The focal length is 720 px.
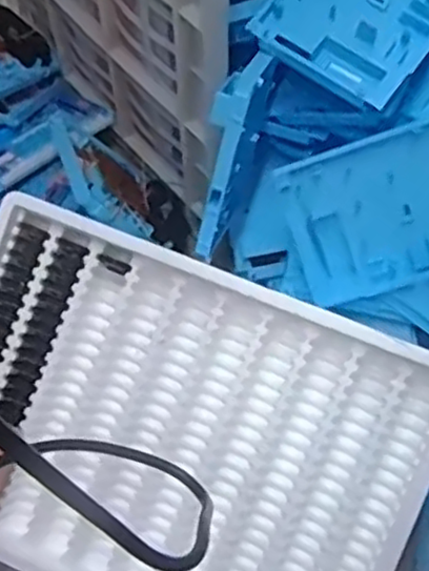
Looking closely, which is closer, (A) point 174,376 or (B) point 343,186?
(A) point 174,376

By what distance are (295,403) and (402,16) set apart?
0.333m

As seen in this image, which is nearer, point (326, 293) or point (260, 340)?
point (260, 340)

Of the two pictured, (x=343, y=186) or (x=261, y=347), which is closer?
(x=261, y=347)

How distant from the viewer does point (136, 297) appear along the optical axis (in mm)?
515

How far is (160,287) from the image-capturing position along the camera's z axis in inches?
20.10

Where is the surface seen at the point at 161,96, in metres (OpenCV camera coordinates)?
(-0.050, -0.178, 0.692)

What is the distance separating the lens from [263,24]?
595mm

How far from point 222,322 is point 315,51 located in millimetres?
250

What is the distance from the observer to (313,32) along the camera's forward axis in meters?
0.602

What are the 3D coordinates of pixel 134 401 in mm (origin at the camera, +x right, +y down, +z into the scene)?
(-58, 83, 512)

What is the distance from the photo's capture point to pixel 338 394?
1.583 feet

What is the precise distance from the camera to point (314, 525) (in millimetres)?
488

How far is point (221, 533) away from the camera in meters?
0.498

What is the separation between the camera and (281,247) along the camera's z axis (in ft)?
2.263

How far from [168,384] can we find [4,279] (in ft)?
0.486

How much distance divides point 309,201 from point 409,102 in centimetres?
12.3

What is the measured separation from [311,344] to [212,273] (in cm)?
8.5

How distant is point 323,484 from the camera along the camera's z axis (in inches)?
19.25

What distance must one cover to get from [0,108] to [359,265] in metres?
0.466

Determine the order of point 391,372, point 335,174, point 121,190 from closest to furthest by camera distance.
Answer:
point 391,372 → point 335,174 → point 121,190

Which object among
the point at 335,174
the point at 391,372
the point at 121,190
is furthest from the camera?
the point at 121,190

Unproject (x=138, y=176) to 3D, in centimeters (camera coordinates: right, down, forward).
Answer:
(-8.6, -12.3, 82.1)
